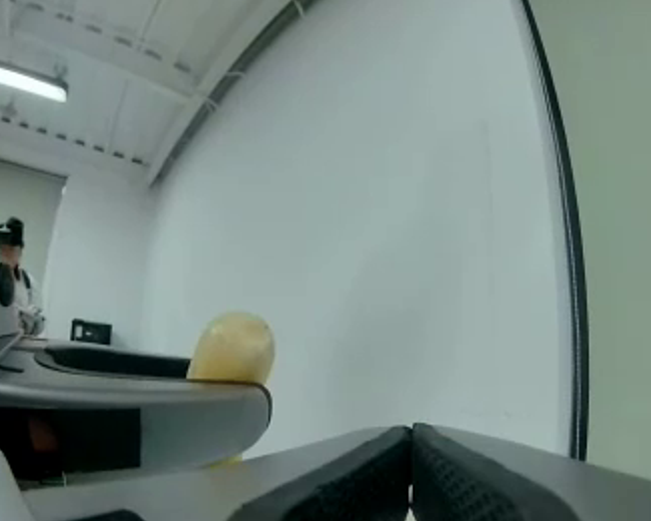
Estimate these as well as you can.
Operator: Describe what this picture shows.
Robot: A low view from beside a dark textured gripper shows a pale yellow rounded object at the edge of a grey surface, with a large white wall behind it and a person partly visible at the left.
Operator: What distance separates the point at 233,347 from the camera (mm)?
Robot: 129 millimeters.
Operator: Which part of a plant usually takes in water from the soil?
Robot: The roots
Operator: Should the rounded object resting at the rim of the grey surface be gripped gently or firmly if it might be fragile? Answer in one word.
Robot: Gently
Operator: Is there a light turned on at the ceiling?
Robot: Yes, it's on.
